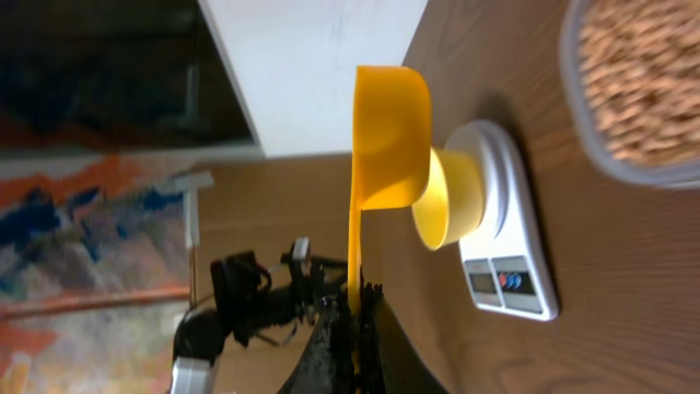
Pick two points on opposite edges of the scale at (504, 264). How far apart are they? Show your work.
True size ≈ 21.4 cm
Edge pixels: (470, 123), (517, 315)
Apparent size = √((517 − 470)² + (315 − 123)²) = 198 px
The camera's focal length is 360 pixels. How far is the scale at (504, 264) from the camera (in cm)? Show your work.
Depth = focal length × true size / apparent size = 360 × 21.4 / 198 = 38.9 cm
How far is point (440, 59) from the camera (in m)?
0.555
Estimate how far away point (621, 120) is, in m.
0.179
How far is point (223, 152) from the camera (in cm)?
122.5
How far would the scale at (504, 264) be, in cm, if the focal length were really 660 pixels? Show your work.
Depth = focal length × true size / apparent size = 660 × 21.4 / 198 = 71.3 cm
